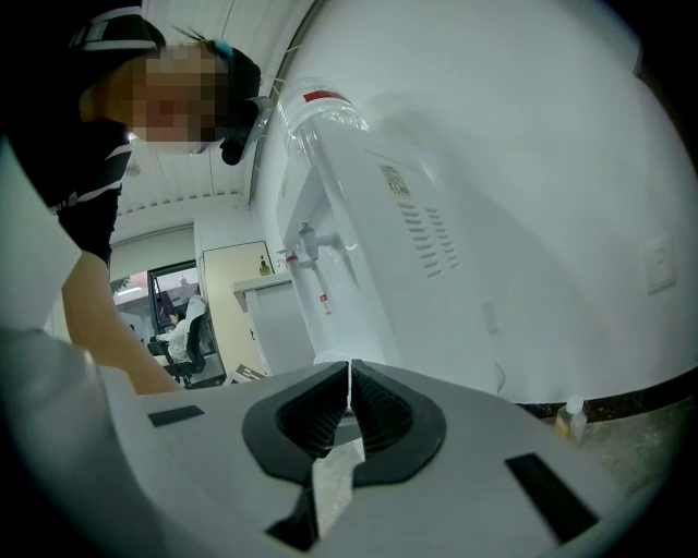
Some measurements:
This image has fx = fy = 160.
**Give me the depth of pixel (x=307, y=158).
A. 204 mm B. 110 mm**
A. 204 mm

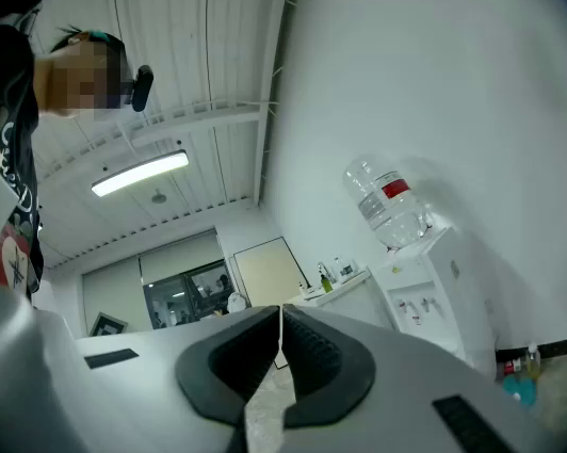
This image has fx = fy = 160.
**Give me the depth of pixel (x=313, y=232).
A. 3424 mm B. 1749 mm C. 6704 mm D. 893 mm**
B. 1749 mm

